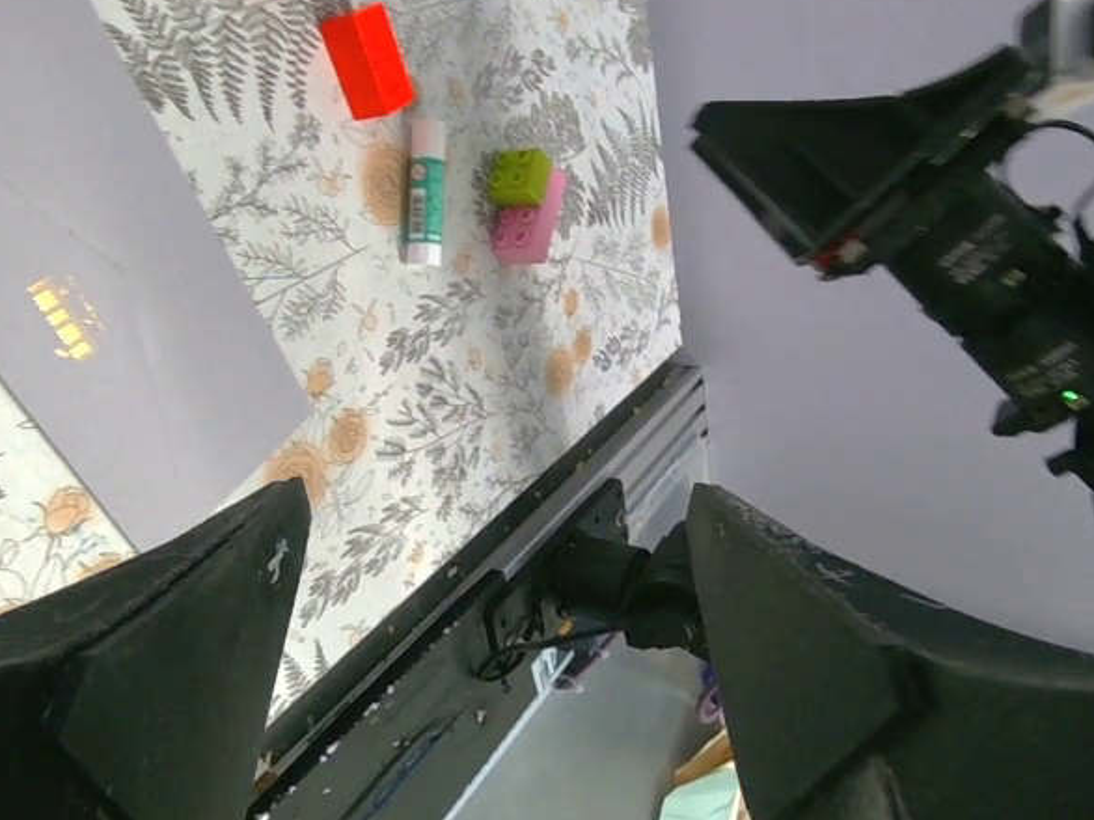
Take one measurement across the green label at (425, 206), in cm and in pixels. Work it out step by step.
Physical size ~ 4.6 cm
Edges: (424, 240), (427, 158)
Apparent size = sqrt((427 - 424)**2 + (240 - 158)**2) = 82 px
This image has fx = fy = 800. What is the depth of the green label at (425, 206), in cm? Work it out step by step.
Distance from the camera = focal length * physical size / apparent size = 800 * 4.6 / 82 = 44.9 cm
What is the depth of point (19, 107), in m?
0.288
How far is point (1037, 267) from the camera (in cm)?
31.8
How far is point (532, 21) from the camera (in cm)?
55.3
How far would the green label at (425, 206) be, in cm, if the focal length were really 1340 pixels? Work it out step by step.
Distance from the camera = focal length * physical size / apparent size = 1340 * 4.6 / 82 = 75.2 cm
